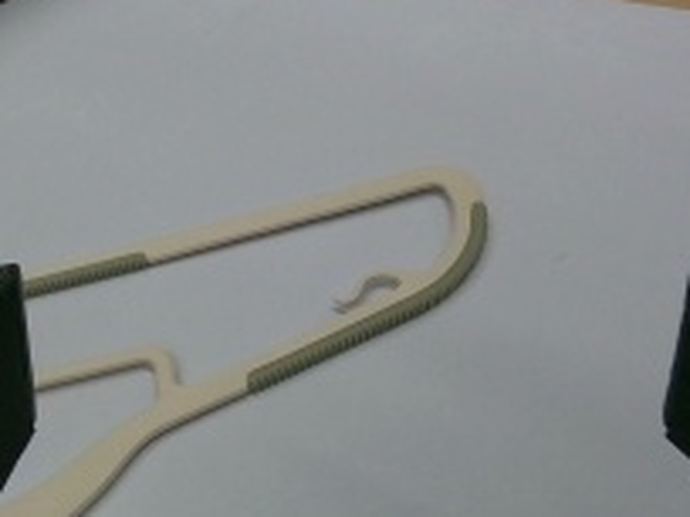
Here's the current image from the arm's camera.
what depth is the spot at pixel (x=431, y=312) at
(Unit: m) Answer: 0.257 meters
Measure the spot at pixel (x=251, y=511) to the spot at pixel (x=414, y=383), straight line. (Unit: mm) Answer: 64 millimeters
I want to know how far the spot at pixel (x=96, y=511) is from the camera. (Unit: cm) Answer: 20.6 centimeters
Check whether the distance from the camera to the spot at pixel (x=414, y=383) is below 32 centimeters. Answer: Yep
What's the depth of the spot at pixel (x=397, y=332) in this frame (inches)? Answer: 9.9 inches
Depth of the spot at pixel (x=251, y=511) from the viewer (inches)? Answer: 8.0 inches
